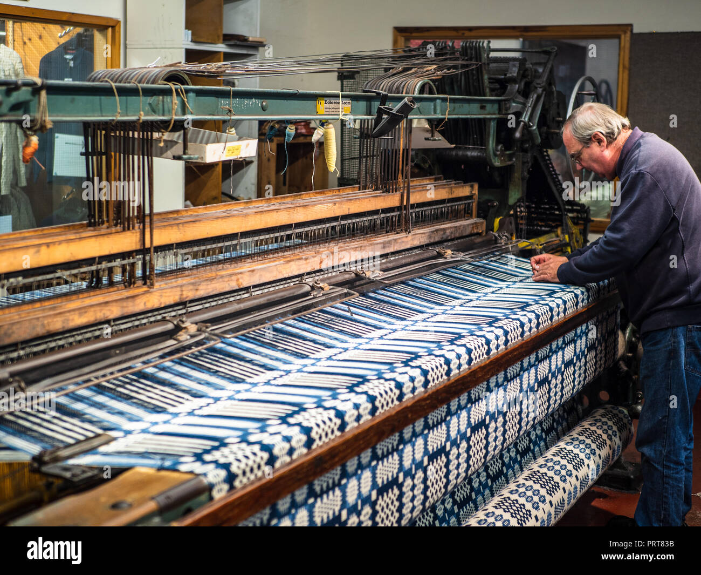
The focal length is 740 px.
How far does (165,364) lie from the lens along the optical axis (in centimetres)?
185

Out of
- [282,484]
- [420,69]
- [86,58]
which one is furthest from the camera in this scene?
[86,58]

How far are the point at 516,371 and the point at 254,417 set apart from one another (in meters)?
1.23

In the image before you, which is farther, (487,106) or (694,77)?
(694,77)

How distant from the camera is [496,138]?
12.1 ft

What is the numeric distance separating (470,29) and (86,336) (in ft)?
18.6

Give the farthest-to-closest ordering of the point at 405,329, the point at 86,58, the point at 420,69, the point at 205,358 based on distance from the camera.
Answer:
the point at 86,58 → the point at 420,69 → the point at 405,329 → the point at 205,358

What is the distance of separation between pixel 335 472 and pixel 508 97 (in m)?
2.44

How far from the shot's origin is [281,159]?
6762 mm

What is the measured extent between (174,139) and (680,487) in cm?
212

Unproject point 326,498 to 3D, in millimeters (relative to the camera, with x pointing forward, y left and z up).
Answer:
(1638, 53, -464)

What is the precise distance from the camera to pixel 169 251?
7.29 feet

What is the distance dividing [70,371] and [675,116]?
18.5ft

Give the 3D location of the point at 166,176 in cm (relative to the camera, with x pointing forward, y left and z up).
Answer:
(529, 131, 79)

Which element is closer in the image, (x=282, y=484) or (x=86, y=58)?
(x=282, y=484)

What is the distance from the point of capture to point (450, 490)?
7.29ft

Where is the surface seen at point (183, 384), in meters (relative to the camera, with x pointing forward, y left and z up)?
(1.75, 0.40, -0.23)

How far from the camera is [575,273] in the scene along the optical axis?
288 centimetres

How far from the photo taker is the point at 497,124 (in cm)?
376

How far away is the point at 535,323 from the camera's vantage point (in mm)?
2539

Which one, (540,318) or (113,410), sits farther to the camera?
(540,318)

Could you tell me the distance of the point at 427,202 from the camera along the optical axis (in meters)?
3.37

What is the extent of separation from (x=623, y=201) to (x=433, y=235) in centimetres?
81
